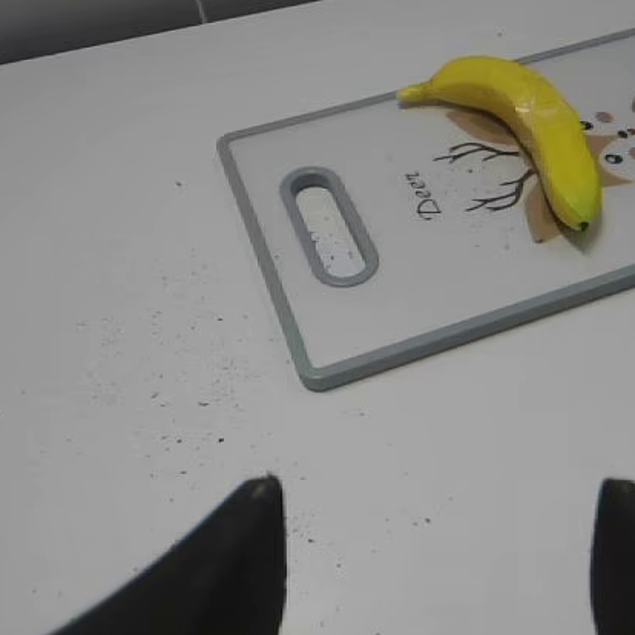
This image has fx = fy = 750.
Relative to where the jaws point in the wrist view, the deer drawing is 1.3cm up.
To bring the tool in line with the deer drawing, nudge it right.
